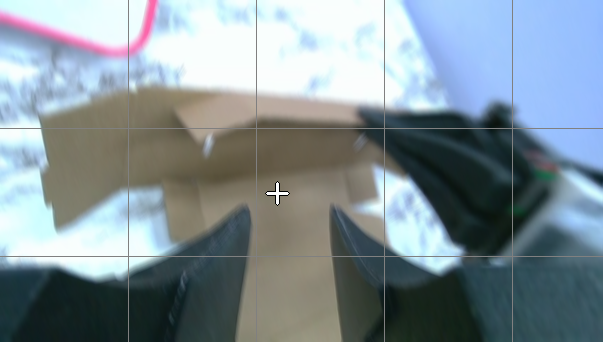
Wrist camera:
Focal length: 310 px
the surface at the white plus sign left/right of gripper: left
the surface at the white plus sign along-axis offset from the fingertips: 10.1 cm
